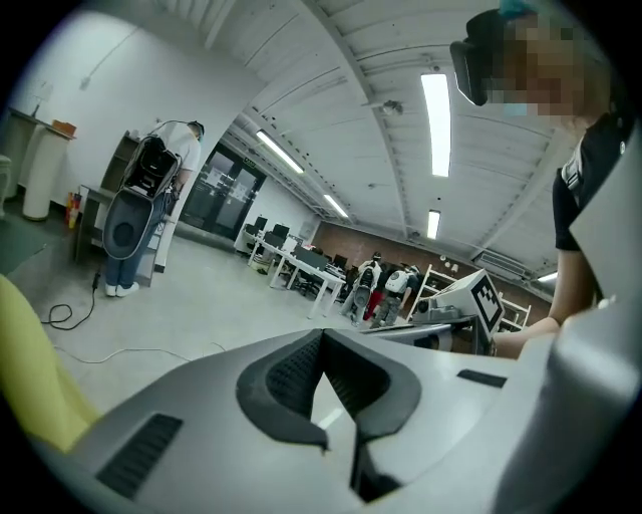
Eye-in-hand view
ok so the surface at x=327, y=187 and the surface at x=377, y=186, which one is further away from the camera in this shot surface at x=327, y=187
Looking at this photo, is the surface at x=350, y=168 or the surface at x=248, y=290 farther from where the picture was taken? surface at x=350, y=168
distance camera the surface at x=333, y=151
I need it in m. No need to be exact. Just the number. 2.4
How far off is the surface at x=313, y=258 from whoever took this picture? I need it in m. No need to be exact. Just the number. 2.5
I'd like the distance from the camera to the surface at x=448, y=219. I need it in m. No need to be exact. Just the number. 2.6
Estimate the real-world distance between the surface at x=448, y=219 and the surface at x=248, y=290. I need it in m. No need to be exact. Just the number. 4.1
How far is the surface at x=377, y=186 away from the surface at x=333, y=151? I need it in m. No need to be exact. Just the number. 1.2
